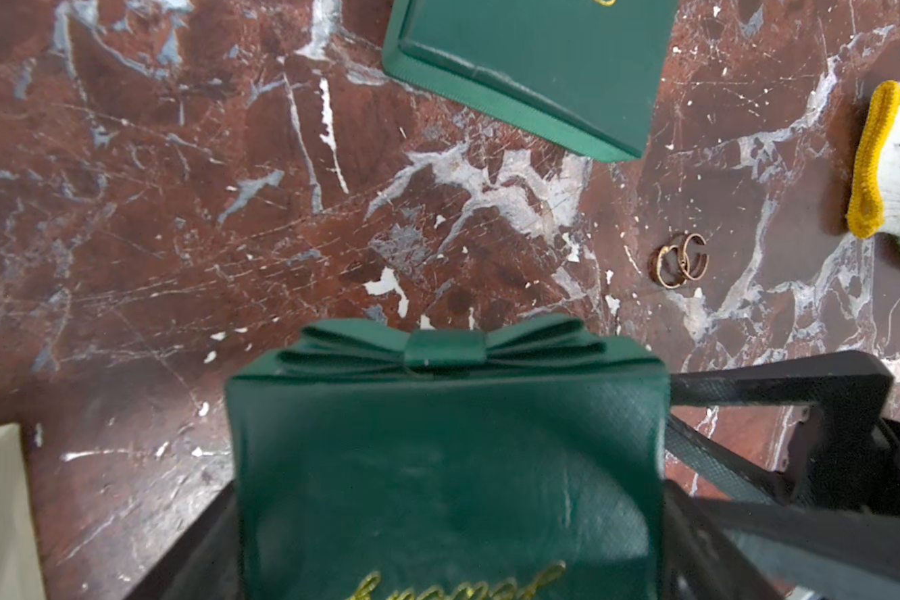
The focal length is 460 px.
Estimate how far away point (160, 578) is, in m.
0.07
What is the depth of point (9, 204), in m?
0.11
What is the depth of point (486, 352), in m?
0.09
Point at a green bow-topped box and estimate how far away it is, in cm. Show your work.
Location: (446, 463)
Edges: (236, 486), (660, 486)
Span in pixels = 660 - 236 = 424 px
Real span ~ 8.0 cm
Depth = focal length * real span / span in pixels = 460 * 8.0 / 424 = 8.7 cm
